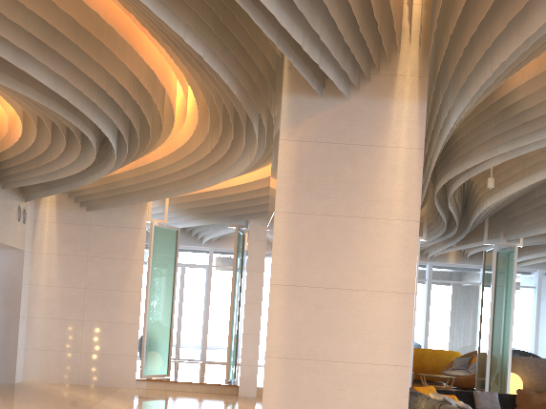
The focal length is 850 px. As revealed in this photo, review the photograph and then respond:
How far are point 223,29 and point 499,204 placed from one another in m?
9.36

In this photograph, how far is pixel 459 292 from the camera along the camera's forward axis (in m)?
24.7

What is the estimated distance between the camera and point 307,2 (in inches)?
229

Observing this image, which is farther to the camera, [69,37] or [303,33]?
[69,37]

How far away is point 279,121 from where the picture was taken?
764 centimetres

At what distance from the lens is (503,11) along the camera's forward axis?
230 inches

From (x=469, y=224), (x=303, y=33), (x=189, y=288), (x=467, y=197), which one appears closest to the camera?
(x=303, y=33)

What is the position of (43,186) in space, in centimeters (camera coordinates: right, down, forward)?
(-409, -33, 1501)

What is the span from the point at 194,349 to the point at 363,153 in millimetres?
17562

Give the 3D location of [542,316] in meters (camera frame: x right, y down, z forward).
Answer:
(7.81, 3.28, 24.78)

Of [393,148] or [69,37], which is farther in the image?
[393,148]

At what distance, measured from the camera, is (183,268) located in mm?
24356

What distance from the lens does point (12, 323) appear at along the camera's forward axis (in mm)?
16113

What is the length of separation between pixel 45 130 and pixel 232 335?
678 cm

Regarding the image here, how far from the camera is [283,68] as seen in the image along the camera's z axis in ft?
24.6

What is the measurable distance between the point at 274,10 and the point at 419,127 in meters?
2.38

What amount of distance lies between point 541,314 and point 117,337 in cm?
1356

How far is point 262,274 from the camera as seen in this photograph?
1682 centimetres

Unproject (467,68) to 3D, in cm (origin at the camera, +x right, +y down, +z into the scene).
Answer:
(152, -106, 691)

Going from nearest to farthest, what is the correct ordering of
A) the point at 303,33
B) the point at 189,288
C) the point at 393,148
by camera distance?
the point at 303,33, the point at 393,148, the point at 189,288

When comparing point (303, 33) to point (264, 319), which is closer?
point (303, 33)

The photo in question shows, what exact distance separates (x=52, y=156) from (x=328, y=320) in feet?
21.3

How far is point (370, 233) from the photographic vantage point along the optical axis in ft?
24.1
